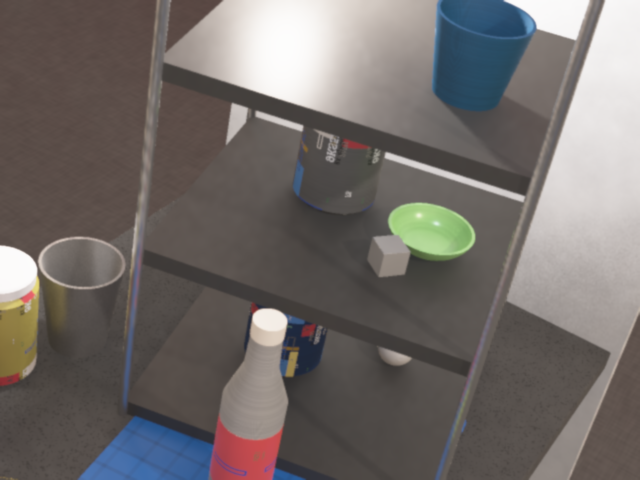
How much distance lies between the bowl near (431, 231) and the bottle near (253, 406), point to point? ~28cm
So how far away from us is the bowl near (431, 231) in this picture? ~120cm
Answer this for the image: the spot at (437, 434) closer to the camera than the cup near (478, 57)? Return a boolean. False
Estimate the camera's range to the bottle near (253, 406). ~104cm
